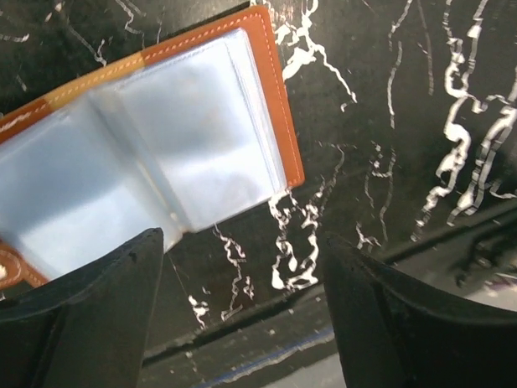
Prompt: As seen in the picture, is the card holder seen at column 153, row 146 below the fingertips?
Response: No.

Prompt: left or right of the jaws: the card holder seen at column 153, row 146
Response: Going by the photo, left.

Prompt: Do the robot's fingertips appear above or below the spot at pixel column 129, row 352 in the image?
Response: In the image, the robot's fingertips are above the spot at pixel column 129, row 352.

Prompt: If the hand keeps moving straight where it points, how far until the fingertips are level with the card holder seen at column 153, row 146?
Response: 4.4 centimeters forward.

